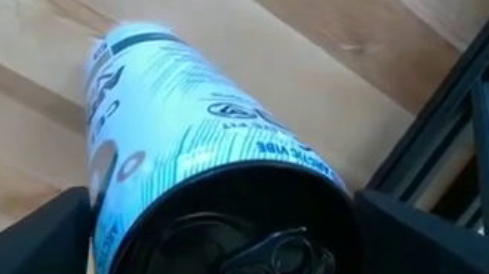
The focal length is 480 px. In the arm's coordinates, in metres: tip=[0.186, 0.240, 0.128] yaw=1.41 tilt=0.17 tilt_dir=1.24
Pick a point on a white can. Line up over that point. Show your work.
White can: pixel (202, 206)
Where the gripper would land: (235, 207)
Offset right in the image ~ -0.009 m
Offset up in the image ~ 0.009 m
Image right, in the arm's axes = (cos(yaw), sin(yaw)) = (cos(1.41), sin(1.41)) = (0.160, 0.987)
Image up, in the arm's axes = (-sin(yaw), cos(yaw)) = (-0.987, 0.160)
Move = offset right * image right + offset up * image up = -0.009 * (0.160, 0.987) + 0.009 * (-0.987, 0.160) = (-0.010, -0.007) m
Target = tip + move = (0.186, 0.240) + (-0.010, -0.007) = (0.176, 0.233) m
Distance to move = sqrt((-0.010)**2 + (-0.007)**2) = 0.012 m
Lined up before the move (within 0.02 m)? 0.012 < 0.02, so yes
